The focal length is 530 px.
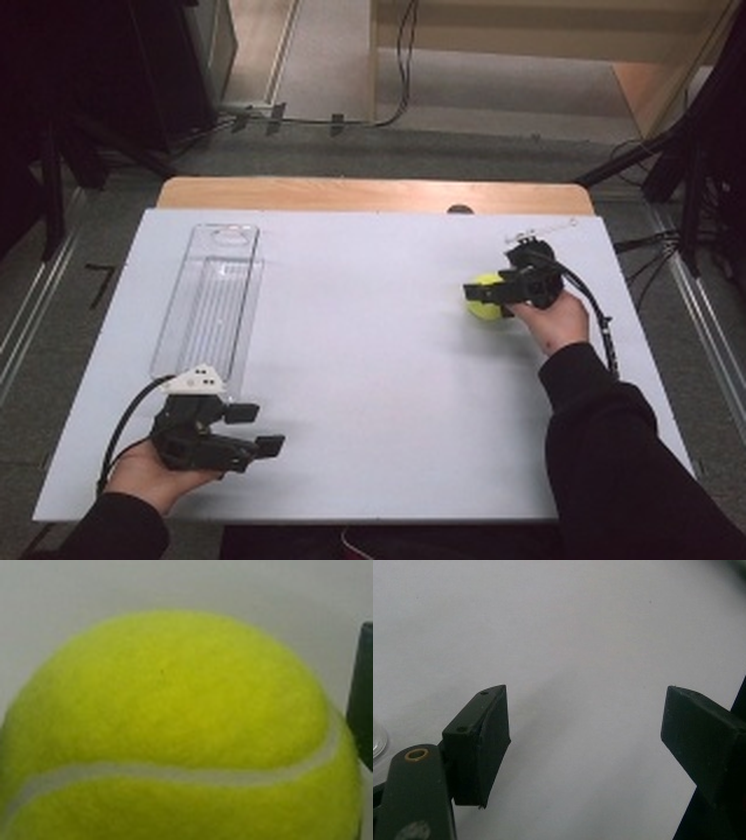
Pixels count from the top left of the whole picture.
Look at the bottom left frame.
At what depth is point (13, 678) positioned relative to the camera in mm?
146

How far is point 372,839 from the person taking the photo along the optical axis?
0.127 metres

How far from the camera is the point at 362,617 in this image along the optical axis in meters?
0.141

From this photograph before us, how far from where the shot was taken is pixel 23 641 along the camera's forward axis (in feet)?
0.489

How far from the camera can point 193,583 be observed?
14.8 cm

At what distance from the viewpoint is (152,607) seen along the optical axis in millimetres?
148
